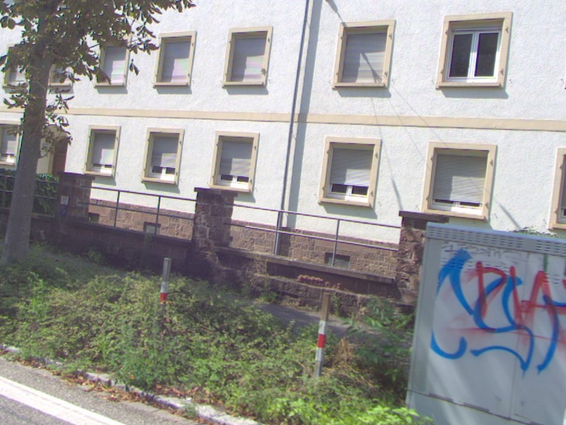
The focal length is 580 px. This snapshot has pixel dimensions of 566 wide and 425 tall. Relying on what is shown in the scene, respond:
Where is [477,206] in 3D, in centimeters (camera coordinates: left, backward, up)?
(-451, -1400, 15)

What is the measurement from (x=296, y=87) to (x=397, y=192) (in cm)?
398

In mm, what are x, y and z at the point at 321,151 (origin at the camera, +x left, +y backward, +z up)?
(-993, -15695, 1583)

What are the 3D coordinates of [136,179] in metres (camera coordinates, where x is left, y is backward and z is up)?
(4.80, -18.64, 1.05)

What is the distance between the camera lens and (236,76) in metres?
17.3

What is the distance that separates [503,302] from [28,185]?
5.00 m

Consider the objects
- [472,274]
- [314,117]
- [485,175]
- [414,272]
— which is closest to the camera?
[472,274]

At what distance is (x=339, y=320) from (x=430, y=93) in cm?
780

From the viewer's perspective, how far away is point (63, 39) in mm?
6576

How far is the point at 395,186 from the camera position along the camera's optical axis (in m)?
14.7

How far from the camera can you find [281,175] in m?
16.2

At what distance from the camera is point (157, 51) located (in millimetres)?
6425

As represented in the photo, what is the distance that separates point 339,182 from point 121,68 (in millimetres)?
9041

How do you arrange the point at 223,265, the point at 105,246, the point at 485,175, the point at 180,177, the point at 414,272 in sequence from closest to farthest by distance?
the point at 414,272 → the point at 223,265 → the point at 105,246 → the point at 485,175 → the point at 180,177

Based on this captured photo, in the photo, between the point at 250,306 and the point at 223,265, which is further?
the point at 223,265

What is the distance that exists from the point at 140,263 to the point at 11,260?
4.19m

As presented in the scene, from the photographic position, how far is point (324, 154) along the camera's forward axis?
15607mm

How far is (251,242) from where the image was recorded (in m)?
16.5

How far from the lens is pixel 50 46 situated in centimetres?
633

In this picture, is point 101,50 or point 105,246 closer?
point 101,50

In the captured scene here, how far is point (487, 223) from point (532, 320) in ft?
32.7

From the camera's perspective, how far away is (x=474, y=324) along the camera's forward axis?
4.27m

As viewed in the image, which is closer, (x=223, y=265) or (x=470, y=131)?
(x=223, y=265)
